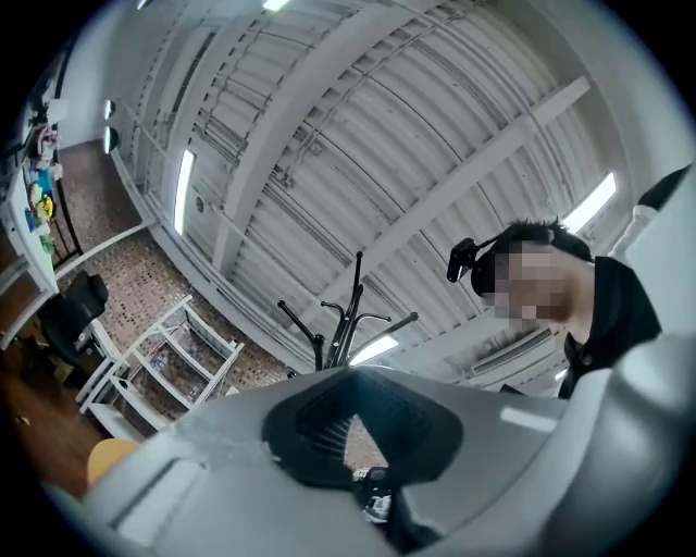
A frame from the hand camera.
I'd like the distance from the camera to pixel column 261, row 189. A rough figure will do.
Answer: Approximately 169 centimeters.
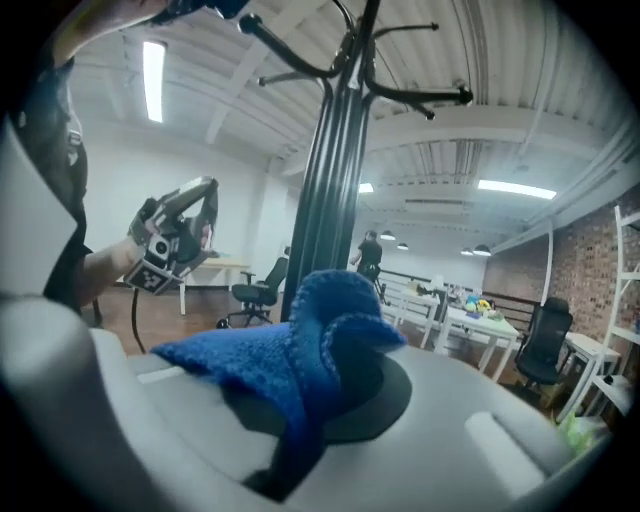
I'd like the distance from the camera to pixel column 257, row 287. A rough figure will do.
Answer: Approximately 194 centimeters.
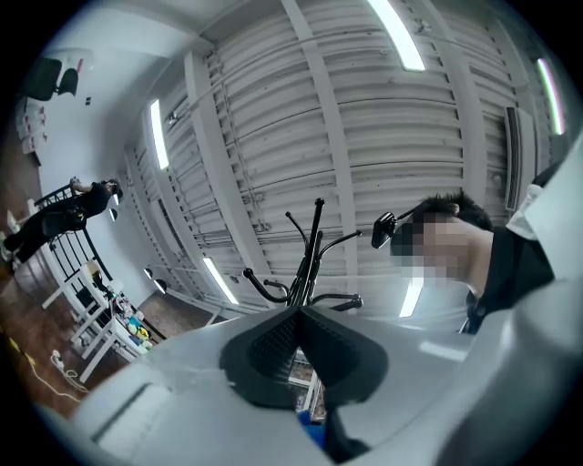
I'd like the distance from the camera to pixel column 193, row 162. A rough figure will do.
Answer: Approximately 197 centimeters.
